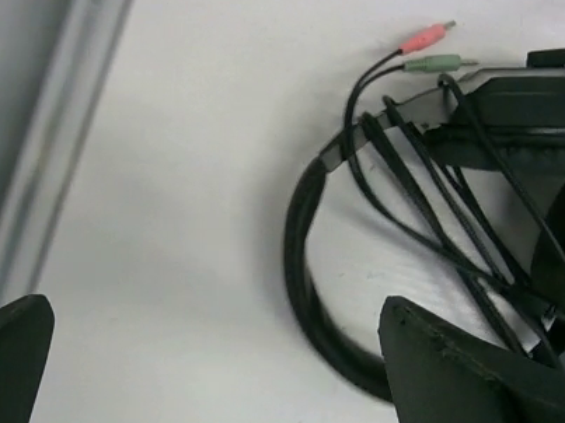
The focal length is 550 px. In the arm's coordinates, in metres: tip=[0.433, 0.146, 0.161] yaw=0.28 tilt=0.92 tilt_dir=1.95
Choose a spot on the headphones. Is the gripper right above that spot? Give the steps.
Headphones: pixel (540, 116)
Spot straight below the gripper: (255, 276)
Error right in the image ~ 0.124 m
Error up in the image ~ 0.067 m
Image right, in the arm's axes = (cos(yaw), sin(yaw)) = (cos(0.28), sin(0.28)) = (0.961, 0.276)
Image up, in the arm's axes = (-sin(yaw), cos(yaw)) = (-0.276, 0.961)
Move = error right * image right + error up * image up = 0.124 * (0.961, 0.276) + 0.067 * (-0.276, 0.961) = (0.101, 0.099) m
Goal = tip + move = (0.433, 0.146) + (0.101, 0.099) = (0.534, 0.245) m
Length of the move = sqrt(0.101**2 + 0.099**2) = 0.141 m
Lined up (within 0.02 m)? 0.141 >= 0.02, so no
